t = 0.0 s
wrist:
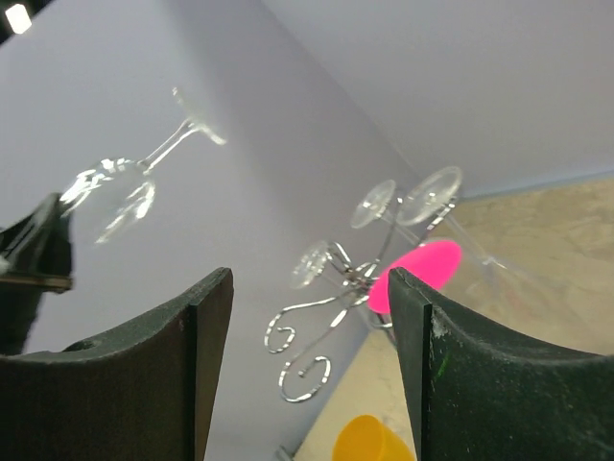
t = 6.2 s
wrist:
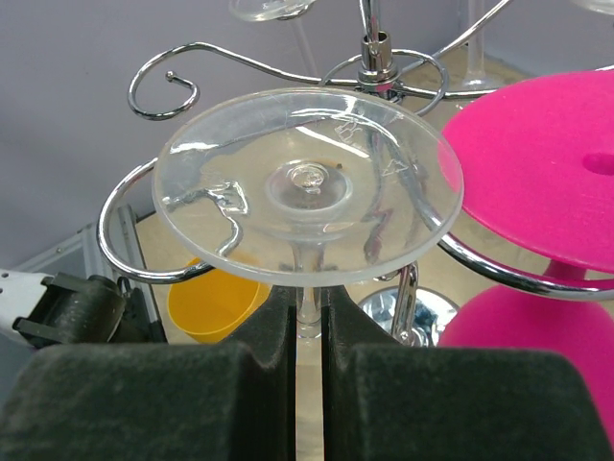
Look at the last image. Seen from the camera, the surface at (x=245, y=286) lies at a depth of 33.2 cm.
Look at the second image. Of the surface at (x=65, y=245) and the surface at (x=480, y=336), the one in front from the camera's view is the surface at (x=480, y=336).
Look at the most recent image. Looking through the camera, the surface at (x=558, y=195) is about 8.2 cm away.
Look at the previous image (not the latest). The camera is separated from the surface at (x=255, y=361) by 79.9 cm.
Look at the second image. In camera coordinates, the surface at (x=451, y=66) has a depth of 70.9 cm.
